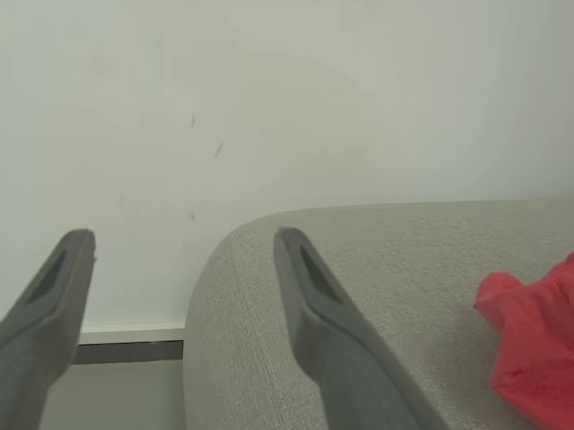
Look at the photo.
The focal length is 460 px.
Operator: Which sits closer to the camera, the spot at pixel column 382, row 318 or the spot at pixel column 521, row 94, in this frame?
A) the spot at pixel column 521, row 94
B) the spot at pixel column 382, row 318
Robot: B) the spot at pixel column 382, row 318
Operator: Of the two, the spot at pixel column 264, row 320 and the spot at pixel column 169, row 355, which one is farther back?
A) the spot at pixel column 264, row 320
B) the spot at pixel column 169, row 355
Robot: B) the spot at pixel column 169, row 355
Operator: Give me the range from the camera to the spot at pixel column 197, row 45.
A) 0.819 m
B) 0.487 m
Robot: B) 0.487 m
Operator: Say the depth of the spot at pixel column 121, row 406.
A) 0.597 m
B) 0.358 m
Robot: A) 0.597 m
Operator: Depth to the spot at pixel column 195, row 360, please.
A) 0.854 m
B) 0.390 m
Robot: B) 0.390 m
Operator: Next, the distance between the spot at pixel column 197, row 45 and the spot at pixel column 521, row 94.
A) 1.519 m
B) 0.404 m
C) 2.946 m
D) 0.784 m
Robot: B) 0.404 m
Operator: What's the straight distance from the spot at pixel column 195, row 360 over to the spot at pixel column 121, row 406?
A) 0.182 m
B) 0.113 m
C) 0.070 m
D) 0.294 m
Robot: D) 0.294 m
